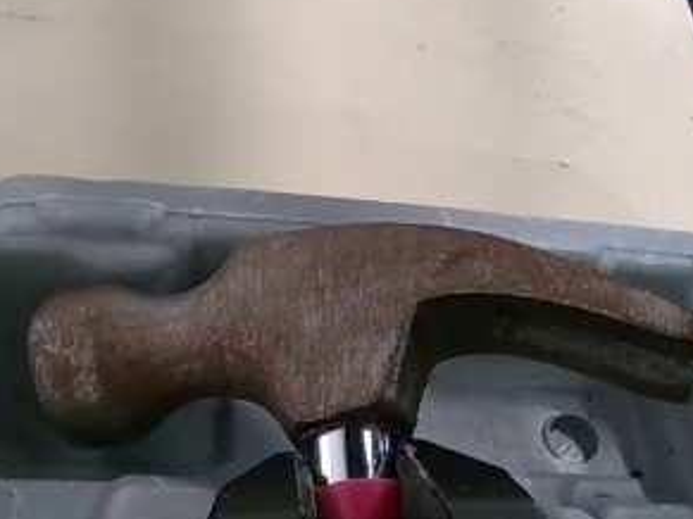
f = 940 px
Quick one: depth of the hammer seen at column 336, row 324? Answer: The camera is 10.0 centimeters from the hammer seen at column 336, row 324.
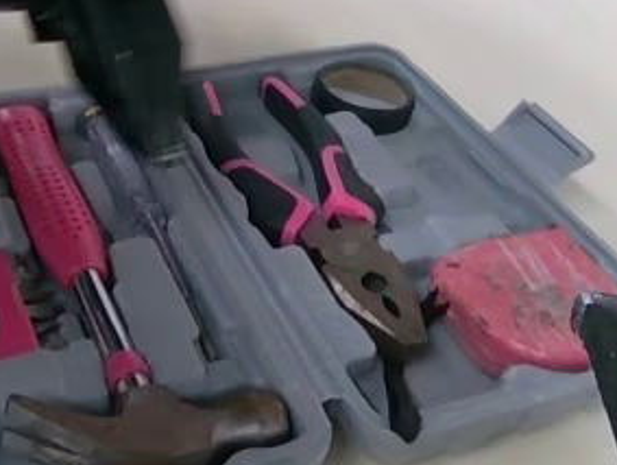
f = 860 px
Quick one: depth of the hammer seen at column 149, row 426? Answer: The camera is 22.4 centimeters from the hammer seen at column 149, row 426.
